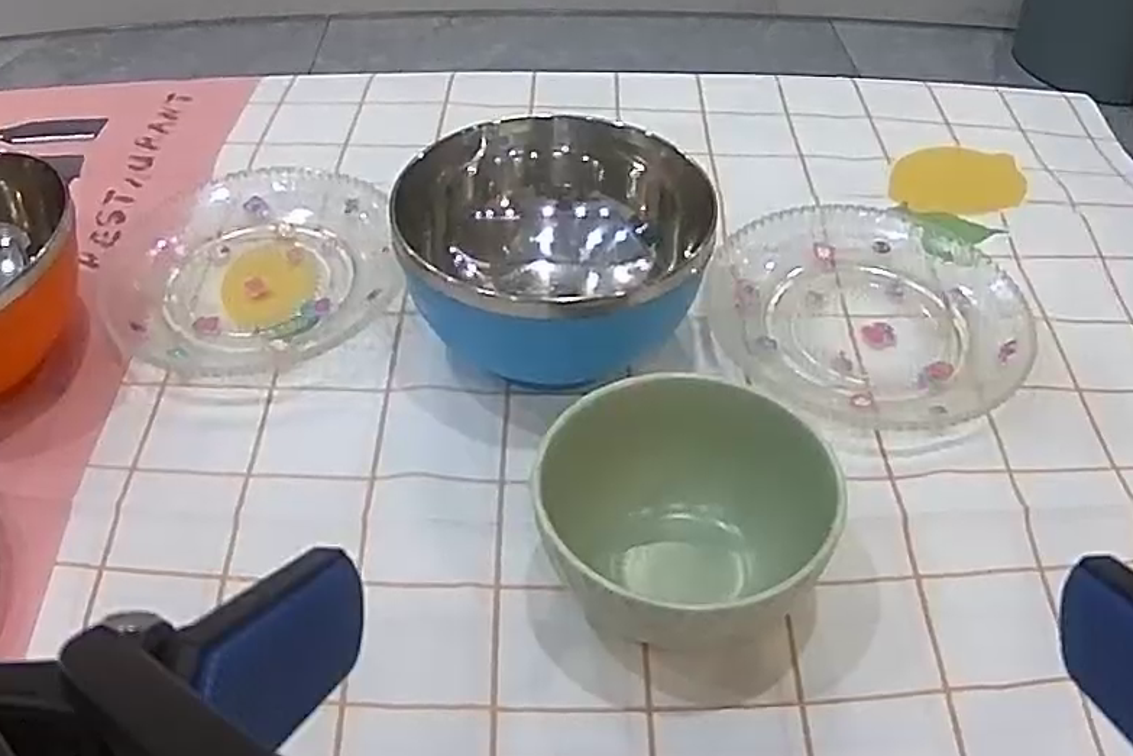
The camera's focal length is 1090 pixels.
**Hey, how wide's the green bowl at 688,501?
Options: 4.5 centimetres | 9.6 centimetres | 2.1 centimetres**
9.6 centimetres

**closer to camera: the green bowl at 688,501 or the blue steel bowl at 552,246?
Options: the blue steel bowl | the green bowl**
the green bowl

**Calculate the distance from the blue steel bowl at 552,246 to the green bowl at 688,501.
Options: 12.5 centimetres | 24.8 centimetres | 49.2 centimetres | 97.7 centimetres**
12.5 centimetres

